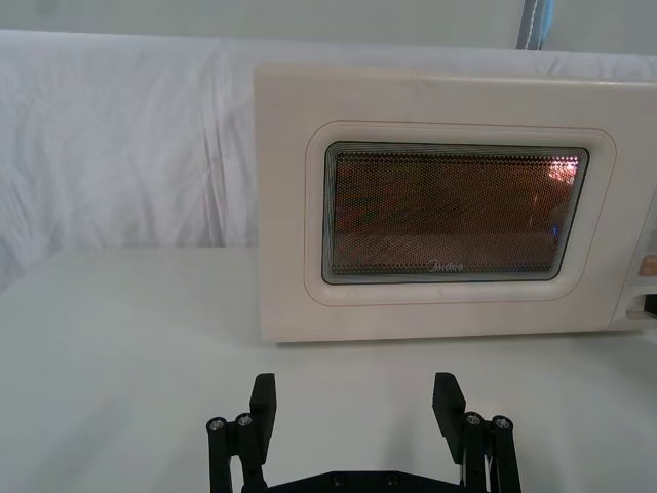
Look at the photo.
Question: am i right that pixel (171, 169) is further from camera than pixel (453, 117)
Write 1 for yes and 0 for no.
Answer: 1

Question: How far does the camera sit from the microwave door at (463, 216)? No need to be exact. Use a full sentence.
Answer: From the viewpoint of this photo, the microwave door at (463, 216) is 14 inches away.

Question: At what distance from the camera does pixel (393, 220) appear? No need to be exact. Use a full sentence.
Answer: From the viewpoint of this photo, pixel (393, 220) is 14 inches away.

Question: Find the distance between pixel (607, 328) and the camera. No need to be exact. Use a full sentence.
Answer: The camera depth at pixel (607, 328) is 16 inches.

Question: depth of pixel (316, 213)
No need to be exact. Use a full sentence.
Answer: Measured from the camera, pixel (316, 213) is 13 inches away.

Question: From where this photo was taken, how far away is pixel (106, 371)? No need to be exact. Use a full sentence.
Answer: In camera coordinates, pixel (106, 371) has a depth of 15 inches.

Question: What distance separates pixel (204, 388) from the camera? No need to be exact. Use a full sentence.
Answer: The distance between the lens and pixel (204, 388) is 14 inches.

